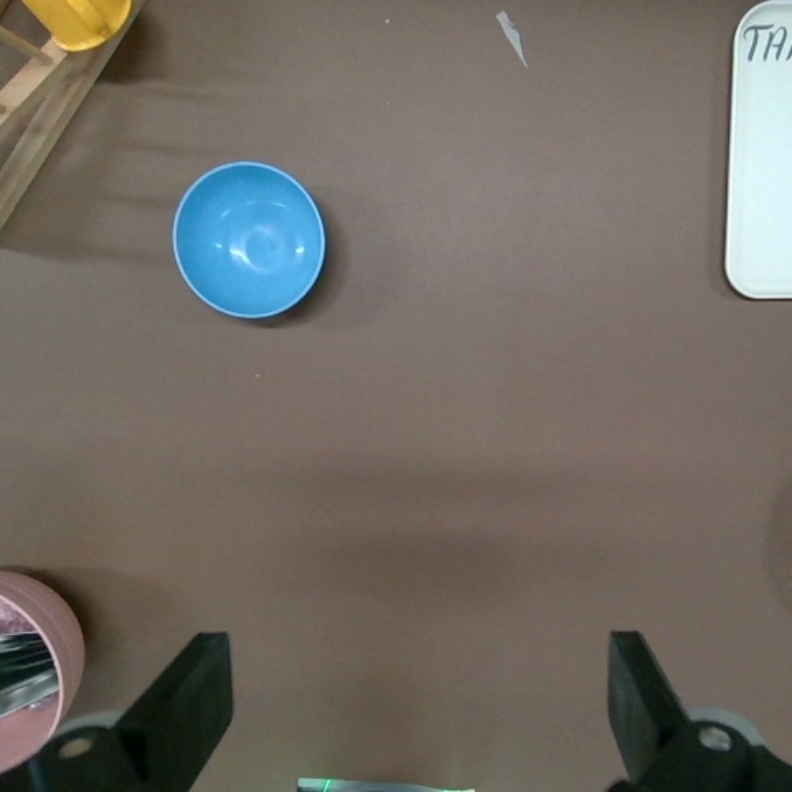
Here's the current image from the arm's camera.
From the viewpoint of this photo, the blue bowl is 23.5 inches away.
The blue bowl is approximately 5.2 inches in width.
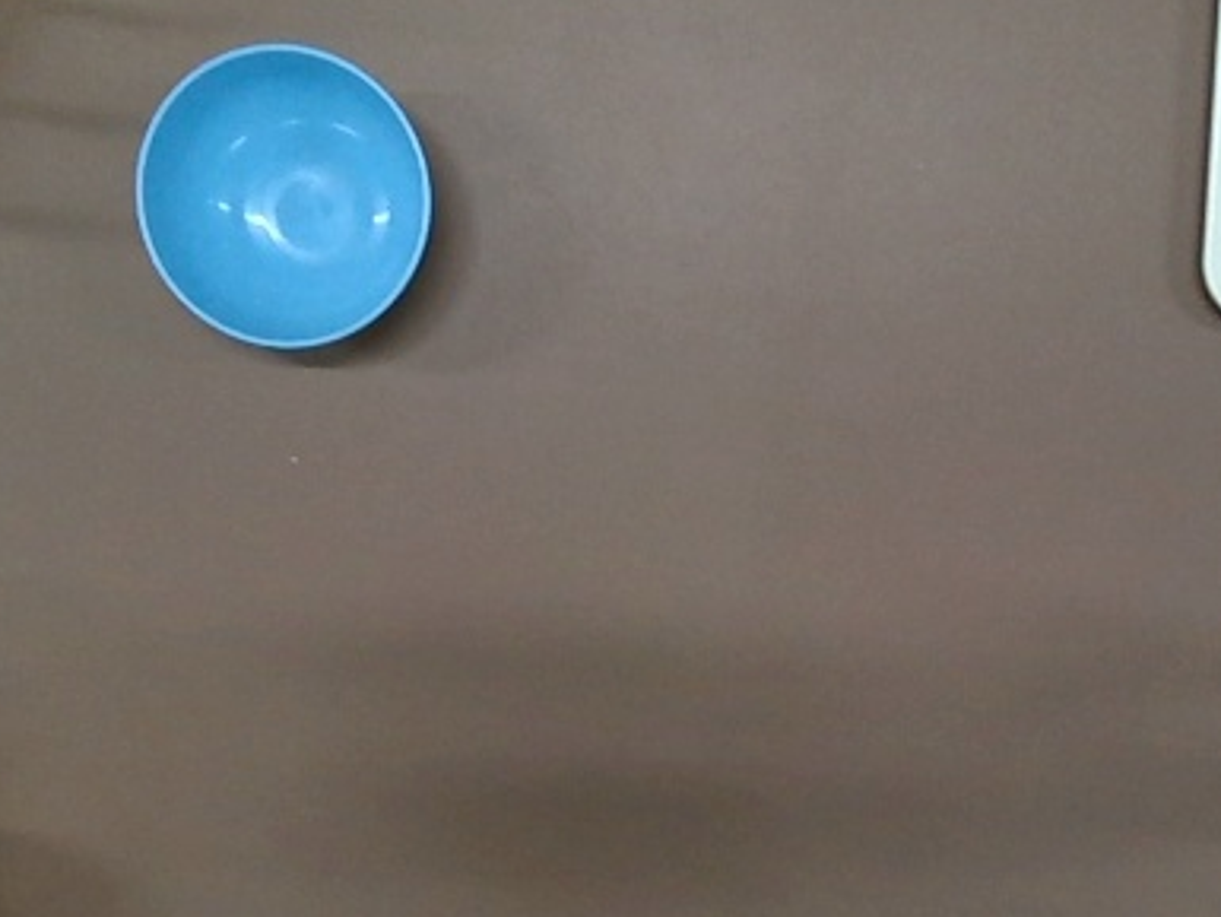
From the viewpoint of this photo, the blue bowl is 23.2 inches away.
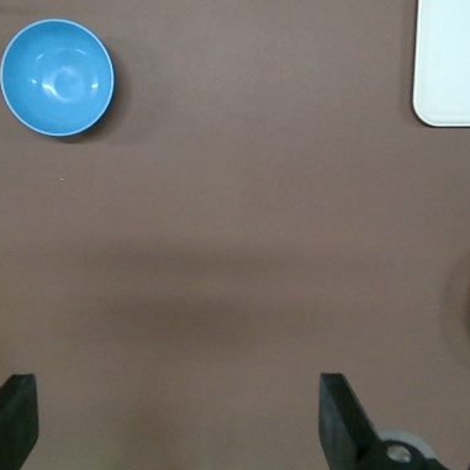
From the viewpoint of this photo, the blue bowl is 23.4 inches away.
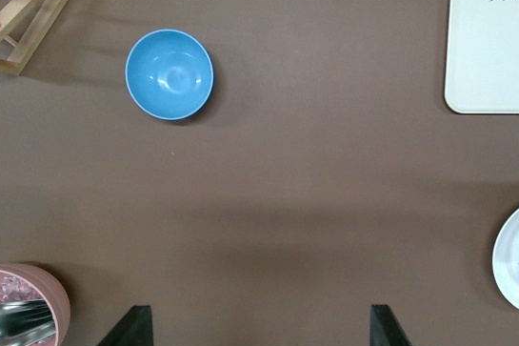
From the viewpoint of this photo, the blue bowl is 23.4 inches away.
